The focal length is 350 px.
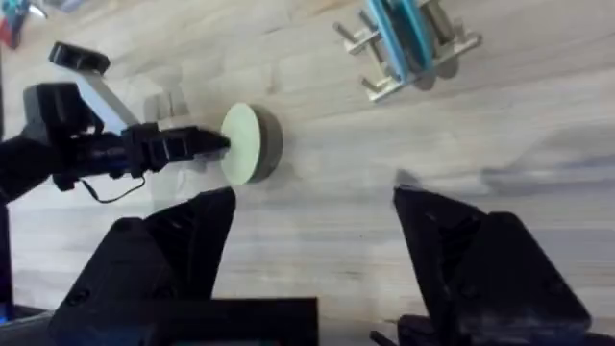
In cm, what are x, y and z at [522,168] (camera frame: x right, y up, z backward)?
(21.1, -0.1, -35.1)

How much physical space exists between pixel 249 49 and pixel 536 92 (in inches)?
14.37

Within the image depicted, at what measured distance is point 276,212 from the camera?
0.493 m

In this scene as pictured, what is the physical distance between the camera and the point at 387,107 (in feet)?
1.360

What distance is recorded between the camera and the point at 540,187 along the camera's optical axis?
1.130 ft

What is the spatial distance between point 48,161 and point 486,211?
1.678 ft

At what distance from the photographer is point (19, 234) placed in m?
0.846

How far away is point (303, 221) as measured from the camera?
0.473m

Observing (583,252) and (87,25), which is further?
(87,25)

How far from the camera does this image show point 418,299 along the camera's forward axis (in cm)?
40.4

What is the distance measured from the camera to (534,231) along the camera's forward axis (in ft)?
1.139

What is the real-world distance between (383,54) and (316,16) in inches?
4.36

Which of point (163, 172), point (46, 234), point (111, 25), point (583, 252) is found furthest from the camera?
point (46, 234)

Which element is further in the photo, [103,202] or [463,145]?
[103,202]

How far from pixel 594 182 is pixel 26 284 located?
3.627 feet

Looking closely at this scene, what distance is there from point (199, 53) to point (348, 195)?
33.1cm

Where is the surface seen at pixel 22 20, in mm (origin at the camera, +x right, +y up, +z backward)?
(-674, 344, -819)

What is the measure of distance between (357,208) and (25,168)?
396 millimetres

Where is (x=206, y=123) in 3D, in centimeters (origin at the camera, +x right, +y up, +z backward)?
(-16.5, 7.0, -55.2)

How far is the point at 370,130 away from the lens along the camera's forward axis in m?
0.426

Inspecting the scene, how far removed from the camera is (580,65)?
1.075 ft

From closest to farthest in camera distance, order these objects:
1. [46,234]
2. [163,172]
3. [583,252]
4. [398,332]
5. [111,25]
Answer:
[583,252]
[398,332]
[163,172]
[111,25]
[46,234]

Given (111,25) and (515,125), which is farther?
(111,25)
